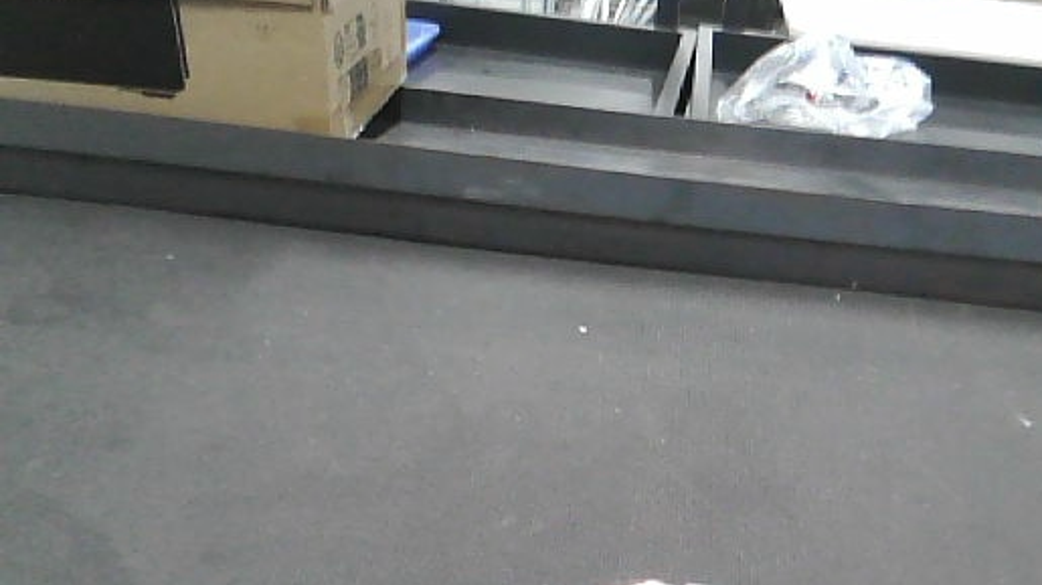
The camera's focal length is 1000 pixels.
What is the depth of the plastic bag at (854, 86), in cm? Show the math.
Physical size ≈ 26.5 cm
Edges: (744, 75), (929, 94)
Size in the image = √((929 − 744)² + (94 − 75)²) = 186 px
Depth = focal length × physical size ÷ size in the image = 1000 × 26.5 ÷ 186 = 142.5 cm
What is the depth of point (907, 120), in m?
1.428
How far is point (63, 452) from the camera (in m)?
0.541
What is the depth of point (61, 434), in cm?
55.4
